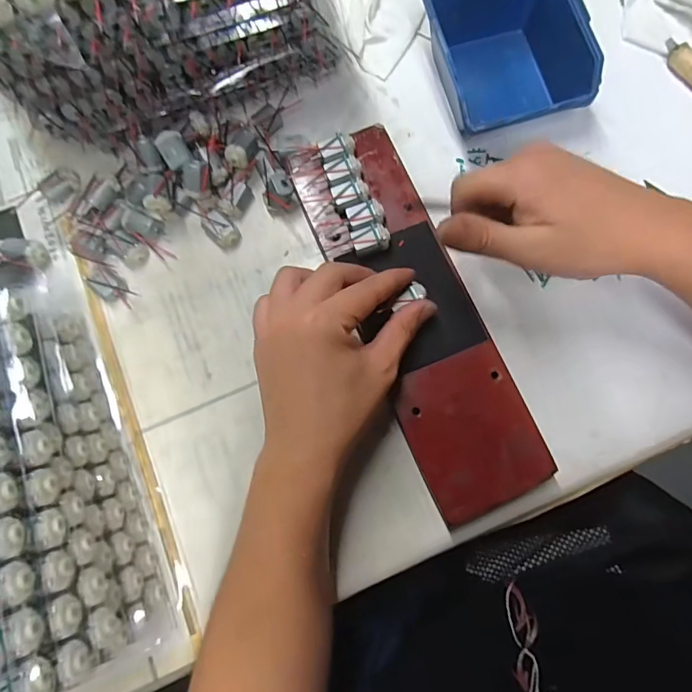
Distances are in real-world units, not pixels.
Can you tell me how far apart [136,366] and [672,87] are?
49.9 cm

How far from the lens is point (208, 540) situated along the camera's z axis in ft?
1.141

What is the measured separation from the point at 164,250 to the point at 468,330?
24.7cm

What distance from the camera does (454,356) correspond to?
1.075 ft

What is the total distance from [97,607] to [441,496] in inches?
8.14

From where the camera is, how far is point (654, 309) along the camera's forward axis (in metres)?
0.340

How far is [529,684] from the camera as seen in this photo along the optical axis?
30.5 cm

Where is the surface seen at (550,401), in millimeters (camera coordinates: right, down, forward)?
(154, 40, 343)

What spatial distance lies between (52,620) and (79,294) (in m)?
0.229

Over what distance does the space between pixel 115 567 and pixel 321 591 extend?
0.417 feet

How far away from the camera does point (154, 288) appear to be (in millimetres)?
380

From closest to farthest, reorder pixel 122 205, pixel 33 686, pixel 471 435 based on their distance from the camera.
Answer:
1. pixel 33 686
2. pixel 471 435
3. pixel 122 205

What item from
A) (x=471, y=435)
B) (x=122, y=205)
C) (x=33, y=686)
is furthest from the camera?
(x=122, y=205)

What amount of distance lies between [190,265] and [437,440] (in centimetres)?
23.4

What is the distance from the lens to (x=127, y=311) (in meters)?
0.377

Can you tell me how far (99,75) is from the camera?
331mm

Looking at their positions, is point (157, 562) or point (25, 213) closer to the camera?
point (157, 562)

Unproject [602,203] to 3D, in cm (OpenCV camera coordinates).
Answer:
(14.5, -8.1, 24.8)

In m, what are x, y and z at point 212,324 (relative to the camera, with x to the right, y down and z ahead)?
(-0.102, -0.018, 0.375)

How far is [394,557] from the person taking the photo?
1.096 feet

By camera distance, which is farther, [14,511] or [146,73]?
[146,73]

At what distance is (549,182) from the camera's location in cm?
24.7

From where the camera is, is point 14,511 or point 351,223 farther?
point 351,223
